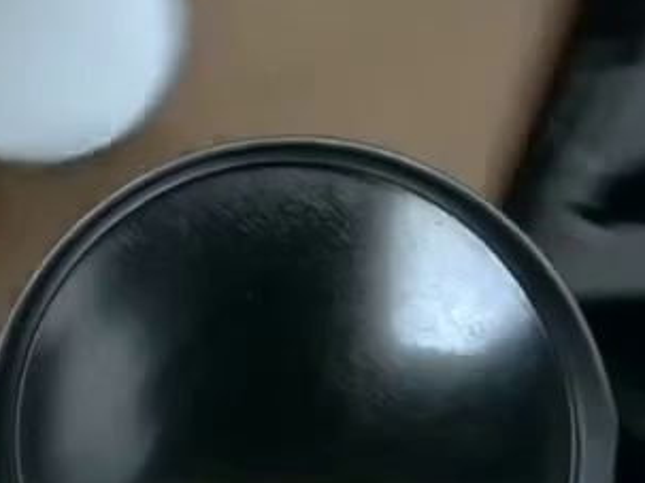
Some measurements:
Q1. Which one's further back, the point at x=543, y=107 or the point at x=207, y=224?
A1. point at x=543, y=107

Q2. Can you tell how far the point at x=320, y=358 is from the camera, in cm?
A2. 7.8

Q3. Distance, the point at x=320, y=358 to the point at x=473, y=145, in cm?
A3. 23.5

Q4. how far away is the point at x=473, y=145 from the camera in this shot
Answer in cm.
A4. 29.8

Q5. For this photo, is the point at x=116, y=26 or the point at x=511, y=120 closer to the camera?
A5. point at x=116, y=26

